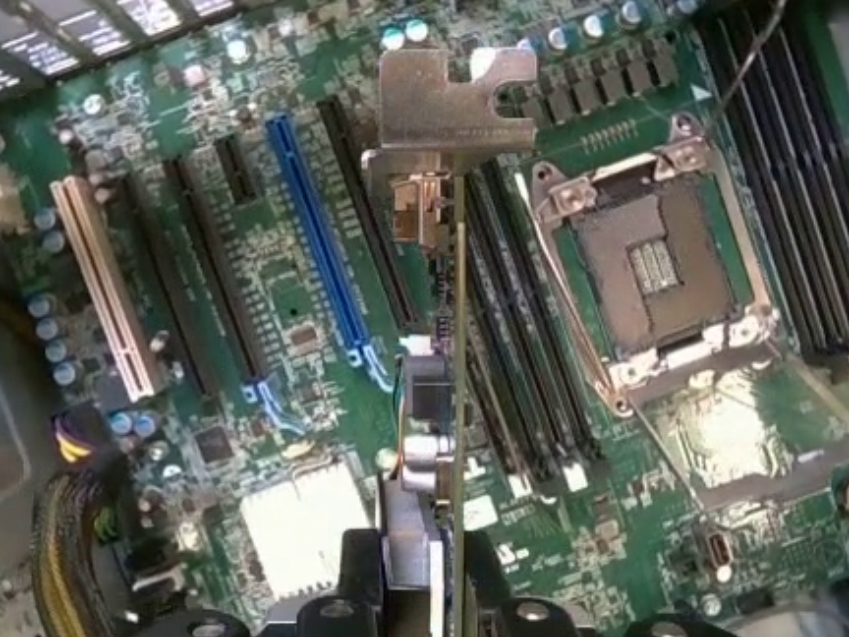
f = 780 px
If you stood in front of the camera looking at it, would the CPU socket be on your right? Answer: no
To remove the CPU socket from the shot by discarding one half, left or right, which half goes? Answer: right
